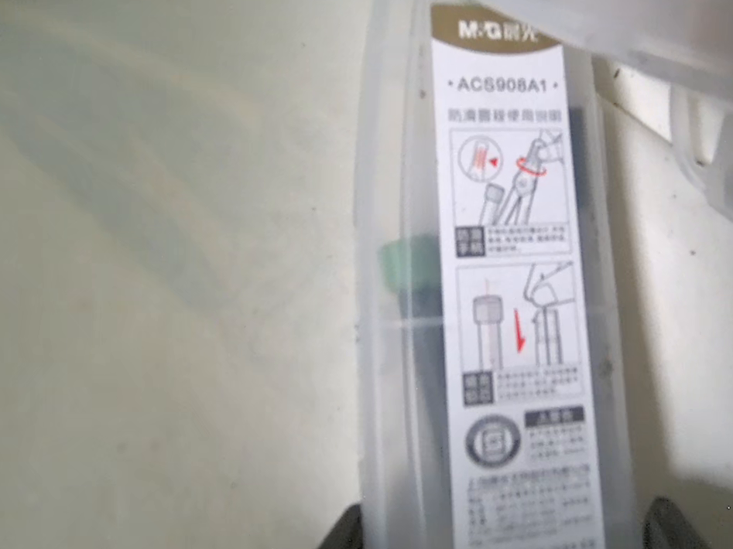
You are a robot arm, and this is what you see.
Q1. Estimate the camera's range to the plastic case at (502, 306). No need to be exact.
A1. 10 cm

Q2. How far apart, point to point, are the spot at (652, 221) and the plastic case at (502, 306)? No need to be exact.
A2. 4 cm

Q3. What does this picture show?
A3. It shows a translucent case with a white printed instruction label, lying on a pale surface.

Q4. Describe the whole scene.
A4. A long translucent case with a white label of printed text and drawings lies on a pale, slightly marked surface. Something dark with a green part is visible inside it, and part of another clear object shows at the upper right. Dark tips, probably the gripper's, poke in at the bottom edge.

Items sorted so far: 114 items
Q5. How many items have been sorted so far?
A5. So far, 114 items have been sorted.

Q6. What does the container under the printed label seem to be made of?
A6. It seems to be made of translucent plastic.

